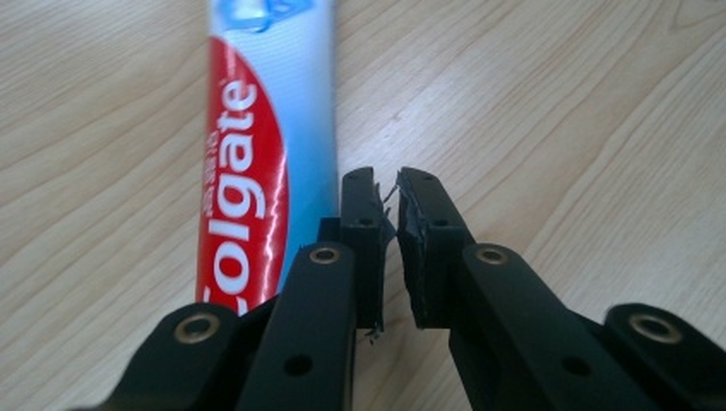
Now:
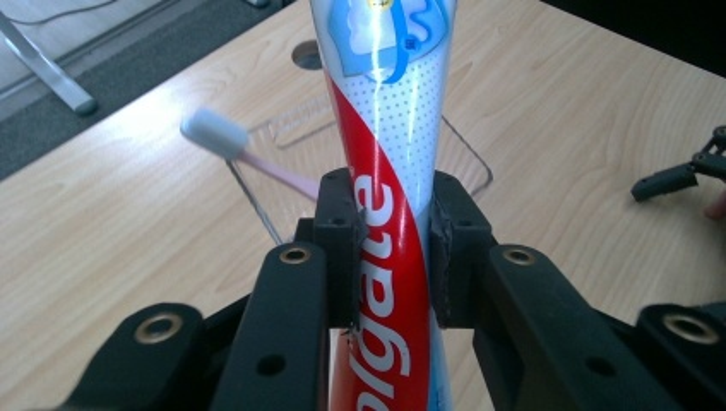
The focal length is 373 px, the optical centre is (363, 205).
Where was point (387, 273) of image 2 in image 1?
moved
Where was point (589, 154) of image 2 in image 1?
out of view
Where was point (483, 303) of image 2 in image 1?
on the gripper
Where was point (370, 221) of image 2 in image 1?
moved
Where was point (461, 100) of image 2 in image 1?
out of view
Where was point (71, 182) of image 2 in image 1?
out of view
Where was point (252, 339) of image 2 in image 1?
on the gripper
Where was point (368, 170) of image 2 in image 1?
moved
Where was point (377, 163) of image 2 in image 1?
moved
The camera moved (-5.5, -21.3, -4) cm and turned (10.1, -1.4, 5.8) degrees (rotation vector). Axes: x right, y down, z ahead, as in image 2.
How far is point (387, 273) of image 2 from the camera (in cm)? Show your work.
Match in image 1: it moved, so can't triangulate
Depth by eye ≈ 8.7 cm
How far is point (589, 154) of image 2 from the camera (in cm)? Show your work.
Match in image 1: out of view, so can't triangulate
Depth by eye ≈ 32.8 cm
